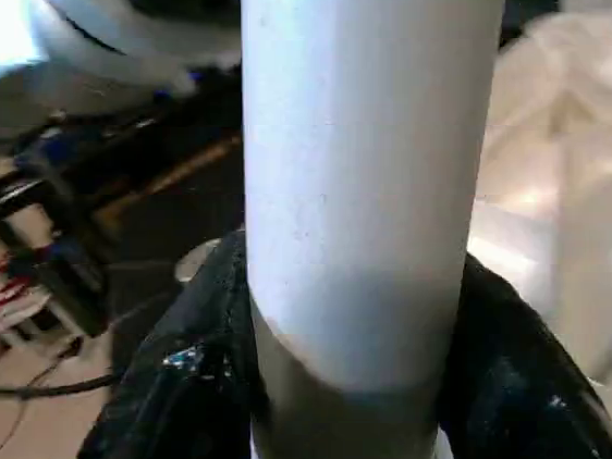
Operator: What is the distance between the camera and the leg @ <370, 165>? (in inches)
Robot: about 2.5 in
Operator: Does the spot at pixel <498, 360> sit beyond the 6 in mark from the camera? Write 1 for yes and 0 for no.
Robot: 0
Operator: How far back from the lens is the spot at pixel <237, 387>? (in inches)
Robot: about 2.9 in
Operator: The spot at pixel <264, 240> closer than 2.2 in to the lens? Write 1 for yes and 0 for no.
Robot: 0
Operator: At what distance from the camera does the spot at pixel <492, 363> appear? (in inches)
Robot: about 2.9 in
